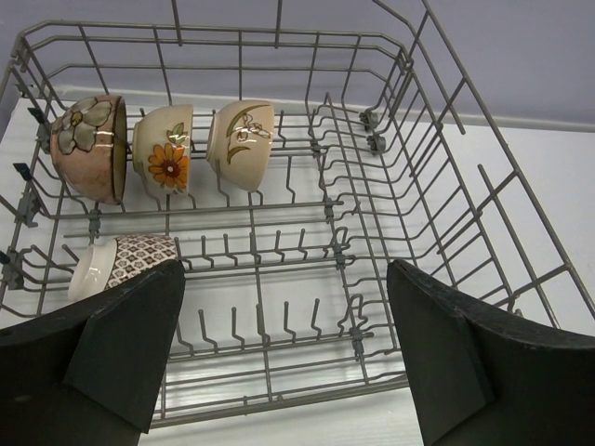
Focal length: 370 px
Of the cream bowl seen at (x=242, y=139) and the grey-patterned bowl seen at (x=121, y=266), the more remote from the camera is the cream bowl.
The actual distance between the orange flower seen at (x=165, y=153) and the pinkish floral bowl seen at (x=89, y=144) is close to 7 cm.
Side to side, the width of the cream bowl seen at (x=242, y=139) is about 7 cm.
